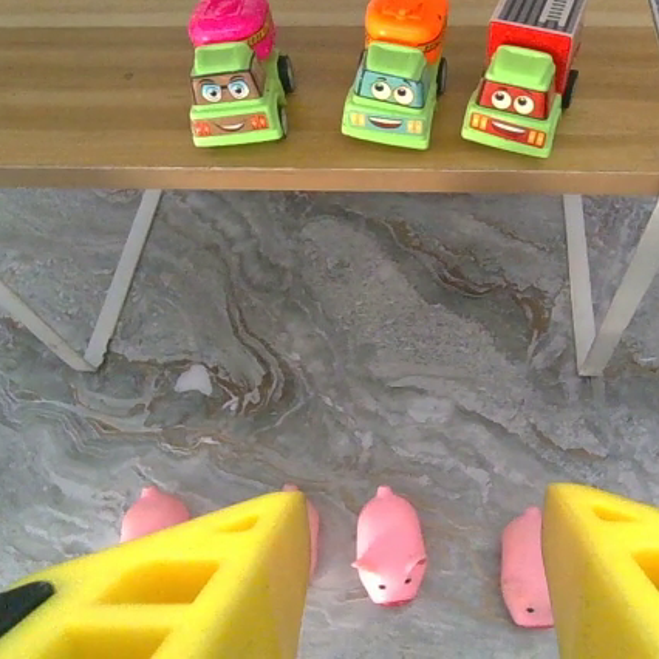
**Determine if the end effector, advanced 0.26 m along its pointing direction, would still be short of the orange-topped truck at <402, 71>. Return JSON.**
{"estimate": false}

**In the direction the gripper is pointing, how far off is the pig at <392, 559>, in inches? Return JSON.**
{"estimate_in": 4.7}

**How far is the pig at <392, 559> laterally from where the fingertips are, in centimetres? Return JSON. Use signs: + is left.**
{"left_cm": 1.3}

